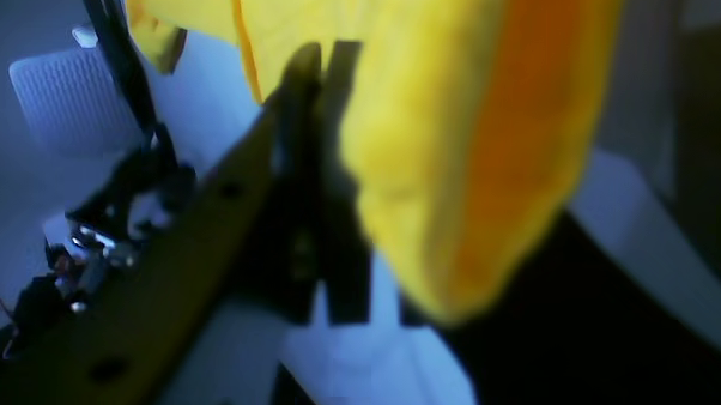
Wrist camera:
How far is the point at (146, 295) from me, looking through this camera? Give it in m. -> 0.070 meters
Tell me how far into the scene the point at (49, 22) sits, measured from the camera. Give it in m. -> 2.610 meters
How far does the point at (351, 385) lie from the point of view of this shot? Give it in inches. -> 13.7 inches
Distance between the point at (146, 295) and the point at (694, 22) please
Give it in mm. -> 79 millimeters
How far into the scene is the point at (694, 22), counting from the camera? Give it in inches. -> 3.5 inches
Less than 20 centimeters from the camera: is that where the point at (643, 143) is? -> Yes
